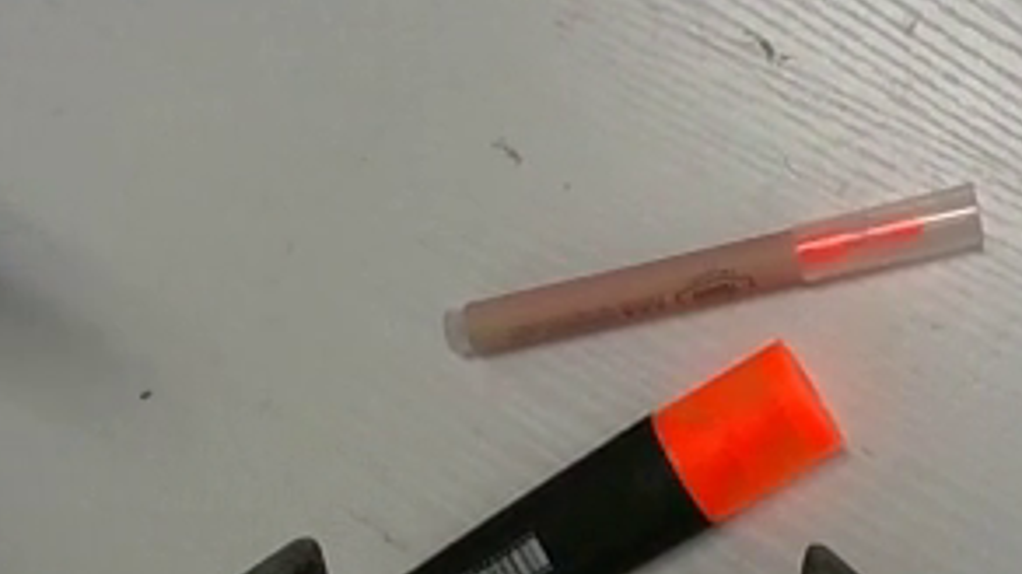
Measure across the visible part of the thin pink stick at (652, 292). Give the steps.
True size: about 11.9 cm
Edges: (450, 341), (982, 215)
Apparent size = sqrt((982 - 450)^2 + (341 - 215)^2) = 547 px
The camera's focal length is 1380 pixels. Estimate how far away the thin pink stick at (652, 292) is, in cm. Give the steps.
Distance = focal length * true size / apparent size = 1380 * 11.9 / 547 = 30.0 cm
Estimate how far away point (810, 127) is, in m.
0.29
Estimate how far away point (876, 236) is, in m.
0.28
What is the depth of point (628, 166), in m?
0.30
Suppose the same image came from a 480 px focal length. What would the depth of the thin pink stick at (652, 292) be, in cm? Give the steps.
Distance = focal length * true size / apparent size = 480 * 11.9 / 547 = 10.4 cm
